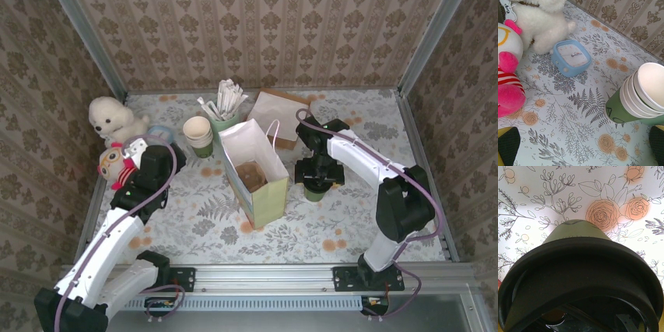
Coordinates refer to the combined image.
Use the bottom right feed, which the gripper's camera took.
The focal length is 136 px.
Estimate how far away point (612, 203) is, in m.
0.154
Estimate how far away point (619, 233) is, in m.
0.169
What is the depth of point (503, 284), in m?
0.069
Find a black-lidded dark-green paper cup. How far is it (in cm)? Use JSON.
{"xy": [581, 269], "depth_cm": 5.9}
